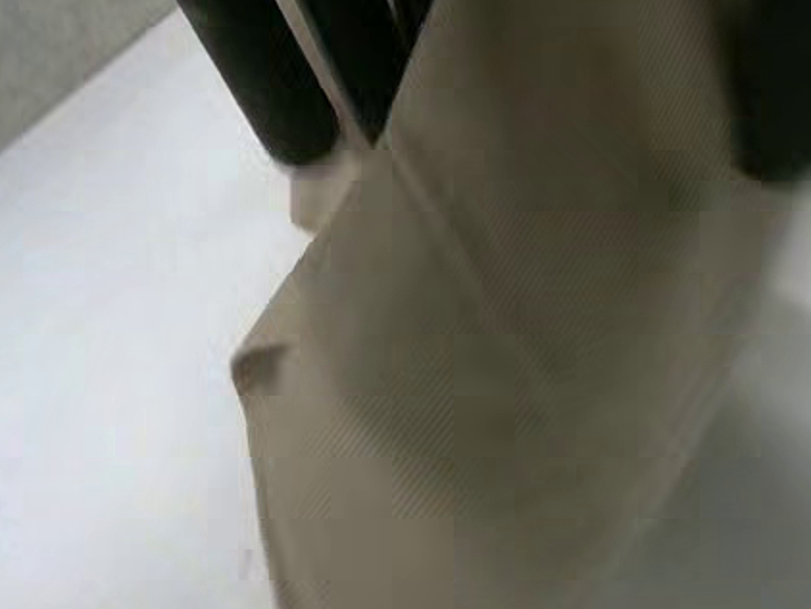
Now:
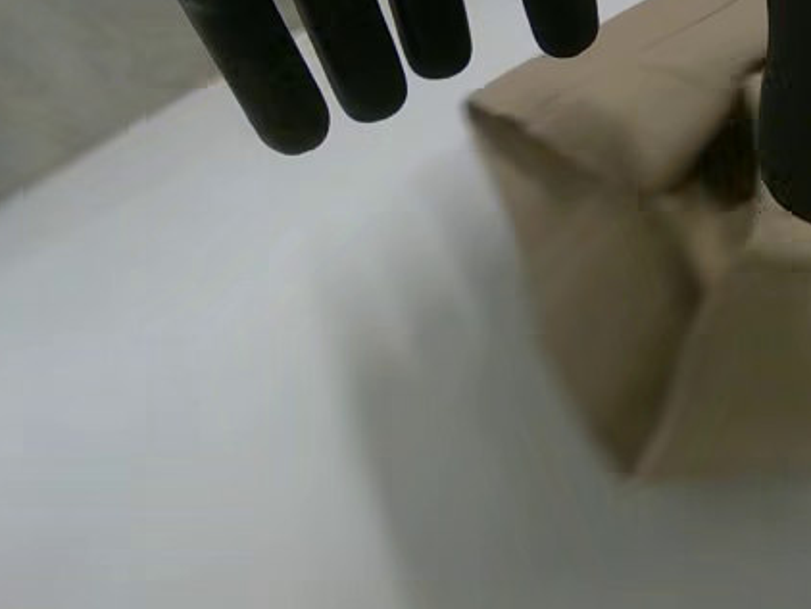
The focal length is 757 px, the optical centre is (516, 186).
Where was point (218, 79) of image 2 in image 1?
out of view
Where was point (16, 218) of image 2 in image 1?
out of view
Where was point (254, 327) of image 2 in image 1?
[7, 367]
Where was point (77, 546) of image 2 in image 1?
out of view
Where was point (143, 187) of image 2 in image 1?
out of view
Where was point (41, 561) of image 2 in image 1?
out of view
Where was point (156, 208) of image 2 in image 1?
out of view
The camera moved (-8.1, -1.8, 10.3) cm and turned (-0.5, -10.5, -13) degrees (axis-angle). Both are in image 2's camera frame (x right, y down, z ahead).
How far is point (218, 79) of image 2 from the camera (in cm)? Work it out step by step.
Match in image 1: out of view, so can't triangulate
Estimated depth: about 56.9 cm
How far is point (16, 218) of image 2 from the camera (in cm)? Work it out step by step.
Match in image 1: out of view, so can't triangulate
Estimated depth: about 51.8 cm
